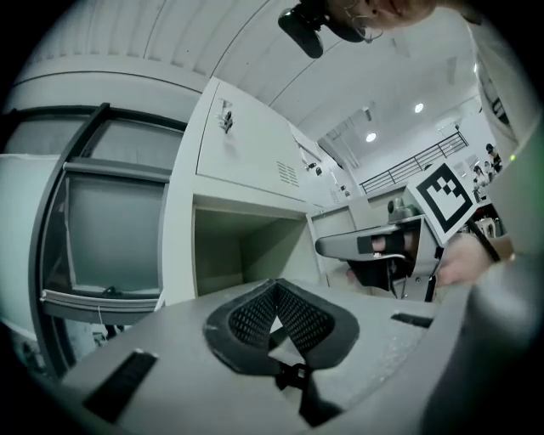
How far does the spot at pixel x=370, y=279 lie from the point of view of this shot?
About 13.4 centimetres.
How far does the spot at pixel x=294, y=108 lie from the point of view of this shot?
About 135.4 centimetres.
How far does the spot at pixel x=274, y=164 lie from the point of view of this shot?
About 29.5 centimetres.
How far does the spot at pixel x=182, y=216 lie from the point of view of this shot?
About 12.6 centimetres.
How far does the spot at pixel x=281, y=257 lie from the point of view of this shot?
About 38.4 centimetres.
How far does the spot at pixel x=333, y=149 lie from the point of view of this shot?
About 446.0 centimetres.
